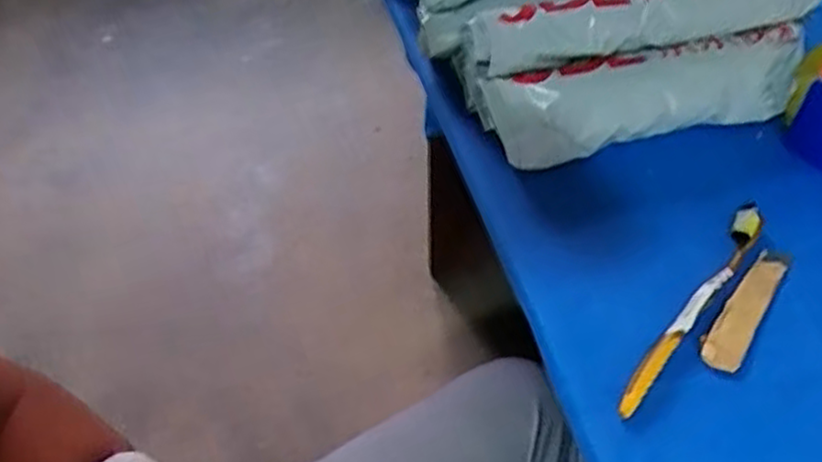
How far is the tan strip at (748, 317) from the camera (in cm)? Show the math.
Edge pixels: (771, 251), (712, 369)
Actual size parallel to the image plane ≈ 8.4 cm
Apparent size = √((771 - 712)² + (369 - 251)²) = 132 px
Focal length ≈ 720 px
Distance = focal length × actual size / apparent size = 720 × 8.4 / 132 = 45.8 cm
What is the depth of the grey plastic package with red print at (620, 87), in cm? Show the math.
Edge pixels: (478, 116), (803, 52)
Actual size parallel to the image plane ≈ 25.4 cm
Apparent size = √((803 - 478)² + (116 - 52)²) = 331 px
Distance = focal length × actual size / apparent size = 720 × 25.4 / 331 = 55.3 cm
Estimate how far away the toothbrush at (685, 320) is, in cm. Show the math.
Edge pixels: (758, 207), (623, 420)
Actual size parallel to the image plane ≈ 16.0 cm
Apparent size = √((758 - 623)² + (420 - 207)²) = 252 px
Distance = focal length × actual size / apparent size = 720 × 16.0 / 252 = 45.7 cm
